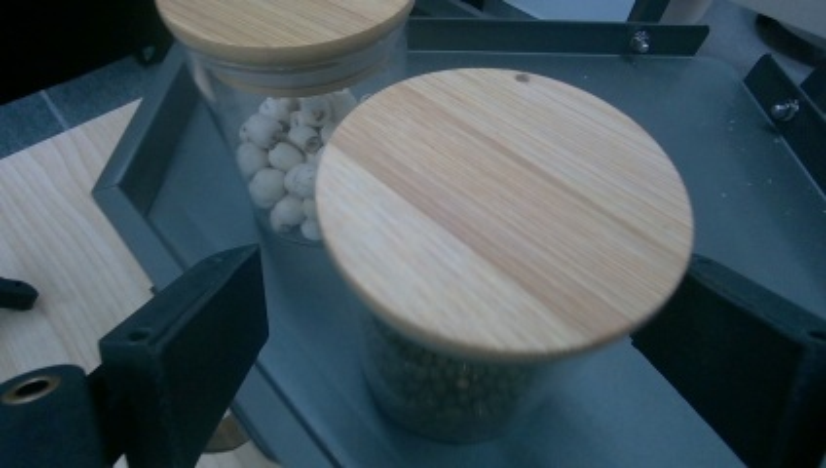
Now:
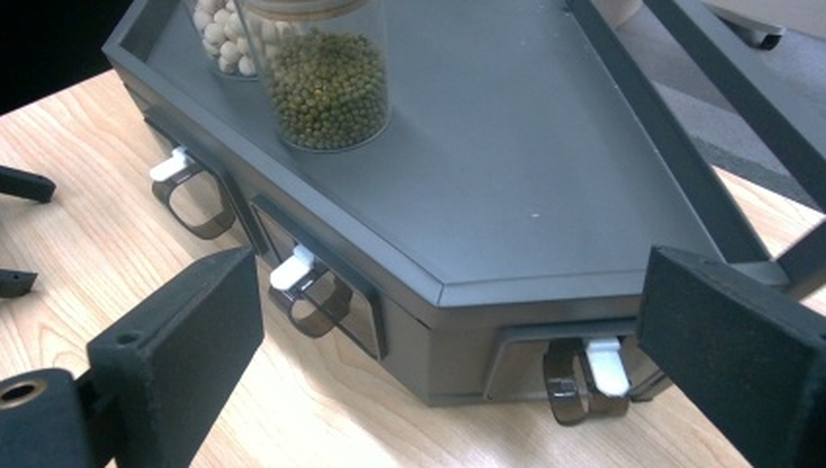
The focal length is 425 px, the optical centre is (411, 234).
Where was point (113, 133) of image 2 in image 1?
hidden
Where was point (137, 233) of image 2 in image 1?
hidden
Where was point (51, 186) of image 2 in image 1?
[32, 294]
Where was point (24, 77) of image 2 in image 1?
[37, 54]
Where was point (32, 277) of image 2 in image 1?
out of view
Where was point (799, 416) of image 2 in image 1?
on the gripper
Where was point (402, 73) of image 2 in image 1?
hidden
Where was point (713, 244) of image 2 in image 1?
out of view
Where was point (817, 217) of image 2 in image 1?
out of view
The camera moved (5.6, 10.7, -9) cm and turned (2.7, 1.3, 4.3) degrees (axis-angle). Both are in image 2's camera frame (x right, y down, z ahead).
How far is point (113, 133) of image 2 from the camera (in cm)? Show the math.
Same point in image 1: hidden, so can't triangulate
Depth ≈ 40.8 cm
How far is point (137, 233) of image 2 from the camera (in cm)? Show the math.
Same point in image 1: hidden, so can't triangulate
Depth ≈ 33.6 cm
